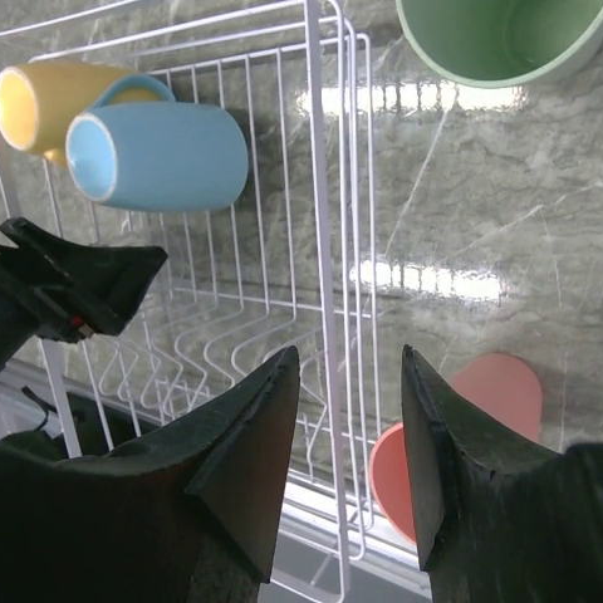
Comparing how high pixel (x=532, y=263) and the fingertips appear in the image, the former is higher.
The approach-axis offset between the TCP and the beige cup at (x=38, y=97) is 240mm.
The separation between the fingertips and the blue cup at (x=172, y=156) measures 252mm.
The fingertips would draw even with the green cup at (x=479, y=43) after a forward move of 184mm.
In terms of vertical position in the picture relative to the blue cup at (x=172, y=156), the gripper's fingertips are further down.
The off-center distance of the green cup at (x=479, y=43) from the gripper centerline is 63mm to the right.
